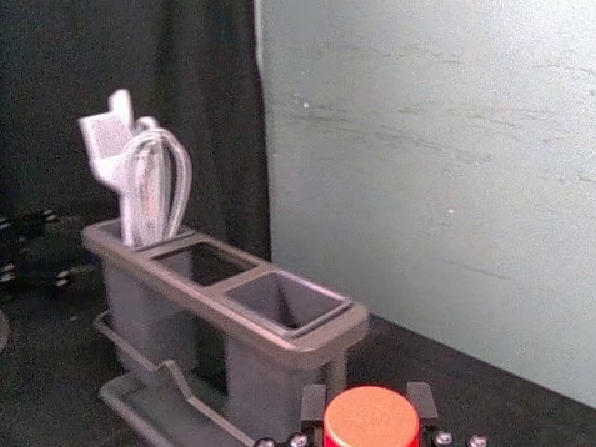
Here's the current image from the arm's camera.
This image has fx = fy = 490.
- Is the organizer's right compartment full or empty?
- It looks empty.
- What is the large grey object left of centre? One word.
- Organizer
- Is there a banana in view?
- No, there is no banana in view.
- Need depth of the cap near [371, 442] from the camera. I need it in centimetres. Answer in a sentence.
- The cap near [371, 442] sits 12.5 centimeters from the camera.
